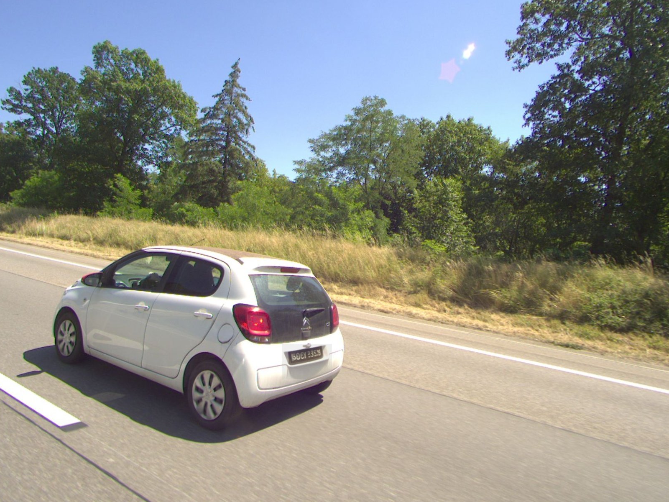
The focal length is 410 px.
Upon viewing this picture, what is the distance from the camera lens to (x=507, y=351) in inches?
377

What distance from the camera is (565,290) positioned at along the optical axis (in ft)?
44.8

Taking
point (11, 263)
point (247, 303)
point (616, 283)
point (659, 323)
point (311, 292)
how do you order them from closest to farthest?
point (311, 292) → point (247, 303) → point (659, 323) → point (616, 283) → point (11, 263)

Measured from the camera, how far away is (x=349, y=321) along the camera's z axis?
2952mm

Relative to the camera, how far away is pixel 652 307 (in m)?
12.3

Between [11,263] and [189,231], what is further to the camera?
[189,231]

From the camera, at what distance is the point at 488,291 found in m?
14.4

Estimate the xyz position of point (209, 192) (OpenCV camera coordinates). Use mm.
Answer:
(-9707, -4375, 32381)

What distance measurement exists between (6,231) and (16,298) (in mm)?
34783

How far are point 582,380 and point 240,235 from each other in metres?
19.9

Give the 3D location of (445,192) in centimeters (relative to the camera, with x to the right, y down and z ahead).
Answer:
(655, -334, 2446)

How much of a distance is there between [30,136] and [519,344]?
207 ft

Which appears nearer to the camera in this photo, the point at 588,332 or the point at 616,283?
the point at 588,332

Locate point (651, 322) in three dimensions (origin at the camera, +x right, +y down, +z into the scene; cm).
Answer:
(935, 203, 1203)

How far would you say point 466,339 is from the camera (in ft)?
35.2

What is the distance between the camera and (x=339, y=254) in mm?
18973

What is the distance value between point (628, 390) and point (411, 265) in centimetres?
1053

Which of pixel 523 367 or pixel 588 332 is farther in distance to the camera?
pixel 588 332

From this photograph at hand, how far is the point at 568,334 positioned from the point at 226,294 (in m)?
11.5

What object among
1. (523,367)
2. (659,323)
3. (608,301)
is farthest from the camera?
(608,301)

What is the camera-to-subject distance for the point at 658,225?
2098cm

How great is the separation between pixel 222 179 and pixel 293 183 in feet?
19.9

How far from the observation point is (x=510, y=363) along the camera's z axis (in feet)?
26.4
